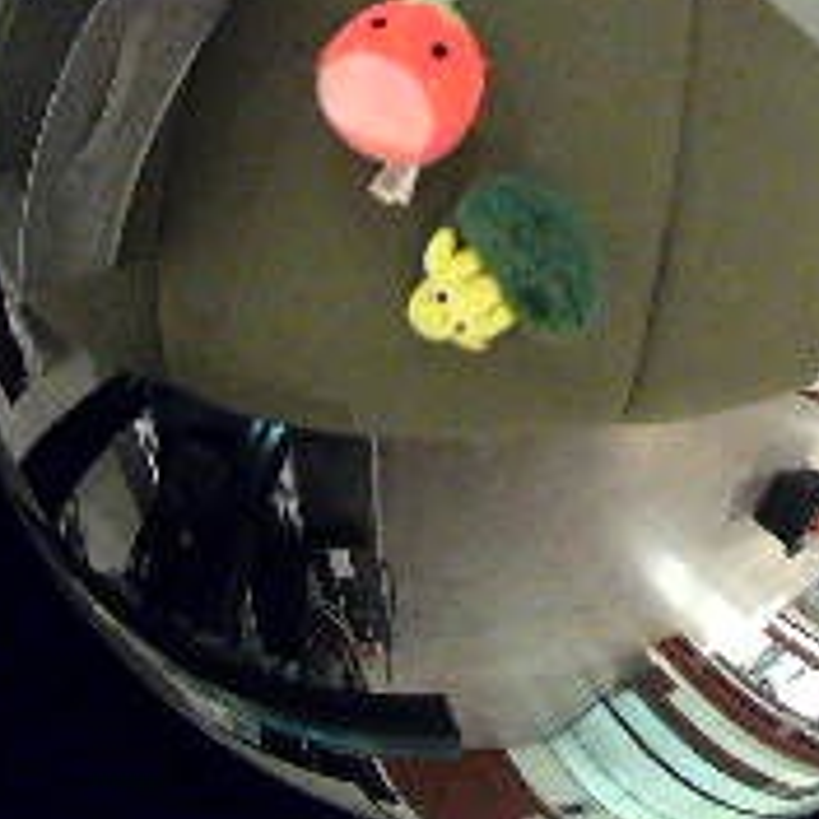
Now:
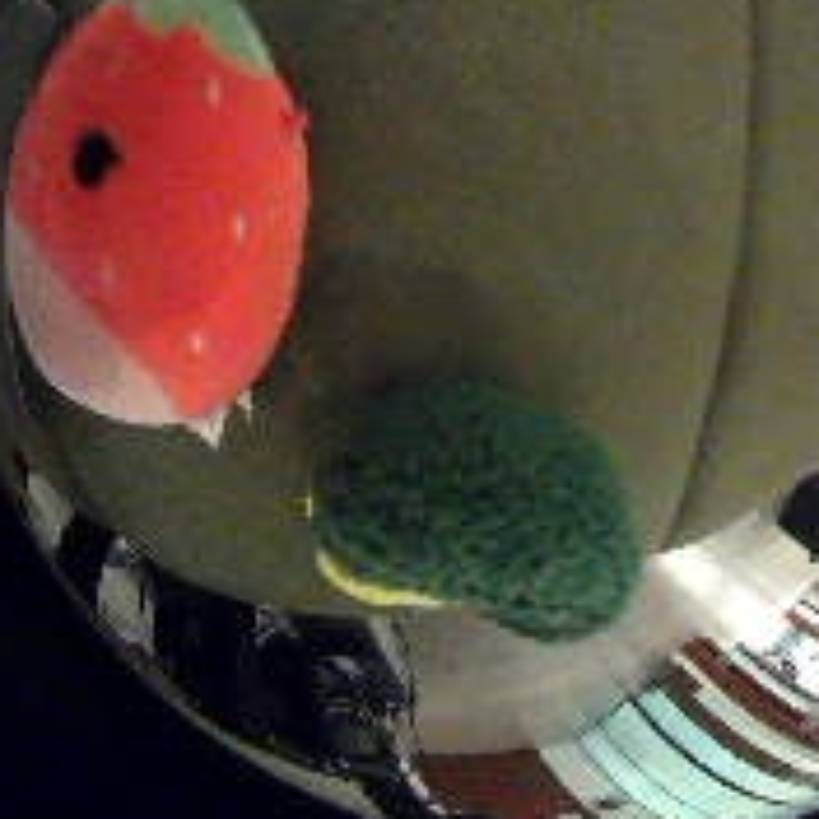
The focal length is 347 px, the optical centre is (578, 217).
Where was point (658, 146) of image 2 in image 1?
[621, 115]
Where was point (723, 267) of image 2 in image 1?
[661, 191]
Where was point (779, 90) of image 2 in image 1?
[706, 93]
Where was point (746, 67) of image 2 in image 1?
[682, 78]
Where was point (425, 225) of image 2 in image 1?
[504, 134]
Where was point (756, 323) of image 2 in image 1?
[686, 235]
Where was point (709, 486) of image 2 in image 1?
[658, 361]
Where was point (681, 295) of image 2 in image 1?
[632, 200]
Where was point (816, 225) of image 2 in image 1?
[737, 184]
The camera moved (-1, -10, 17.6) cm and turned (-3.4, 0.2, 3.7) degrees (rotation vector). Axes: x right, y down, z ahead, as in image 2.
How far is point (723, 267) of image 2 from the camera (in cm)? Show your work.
Same point in image 1: (661, 191)
Lens distortion: small
Without the rotation = (661, 191) rotated by (3.4, -0.2, -3.7) degrees = (658, 165)
Parallax in y = 165 - 267 = -102 px
Pixels from centre = 165 - 217 = -52 px
Depth = (focal length · move down - pixels from centre · move ahead) / parallax = (347 · (-10) - (-52) · 17.6) / (-102) = (-3470 - (-915.2)) / (-102) = -2554.8 / (-102) = 25.0 cm
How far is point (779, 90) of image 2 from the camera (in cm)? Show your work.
Same point in image 1: (706, 93)
Lens distortion: too large to triangulate
Depth by eye ≈ 26.5 cm
